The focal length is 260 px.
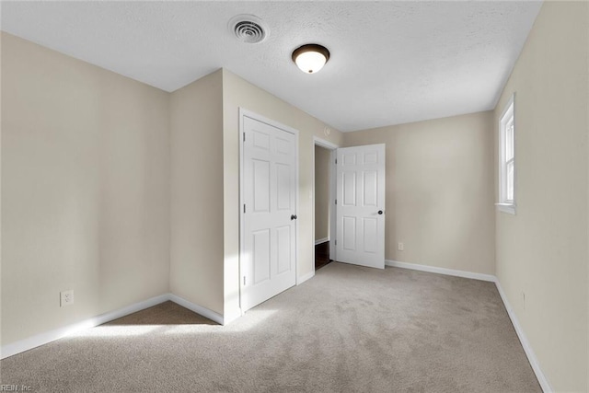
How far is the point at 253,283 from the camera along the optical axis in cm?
279

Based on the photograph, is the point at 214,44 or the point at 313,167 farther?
the point at 313,167

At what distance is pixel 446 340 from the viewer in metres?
2.14

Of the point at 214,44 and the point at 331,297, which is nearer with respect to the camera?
the point at 214,44

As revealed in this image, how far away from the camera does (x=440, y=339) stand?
7.11ft

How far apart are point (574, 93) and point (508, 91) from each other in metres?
1.74

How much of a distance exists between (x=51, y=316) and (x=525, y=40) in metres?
4.37

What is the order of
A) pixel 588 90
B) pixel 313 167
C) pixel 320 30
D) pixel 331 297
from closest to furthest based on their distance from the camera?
pixel 588 90, pixel 320 30, pixel 331 297, pixel 313 167

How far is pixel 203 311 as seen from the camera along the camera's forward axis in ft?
8.57

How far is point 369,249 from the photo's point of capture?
4.30 meters

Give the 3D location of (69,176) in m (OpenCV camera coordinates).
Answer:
(-1.96, -0.18, 2.26)

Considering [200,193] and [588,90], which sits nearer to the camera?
[588,90]

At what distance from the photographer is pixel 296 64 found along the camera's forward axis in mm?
2297

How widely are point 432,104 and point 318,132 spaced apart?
5.19 ft

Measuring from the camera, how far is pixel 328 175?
20.7 feet

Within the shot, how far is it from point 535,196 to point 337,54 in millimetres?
1824

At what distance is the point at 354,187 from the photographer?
4.42m

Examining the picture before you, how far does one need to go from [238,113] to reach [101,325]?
7.88ft

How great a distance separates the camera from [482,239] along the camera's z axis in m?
3.68

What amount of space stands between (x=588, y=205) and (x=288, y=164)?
2638 mm

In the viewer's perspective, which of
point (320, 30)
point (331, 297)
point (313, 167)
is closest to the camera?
point (320, 30)

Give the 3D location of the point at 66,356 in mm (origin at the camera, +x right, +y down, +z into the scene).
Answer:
(-1719, 1209, 1951)

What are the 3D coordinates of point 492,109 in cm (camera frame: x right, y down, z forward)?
(273, -120, 355)
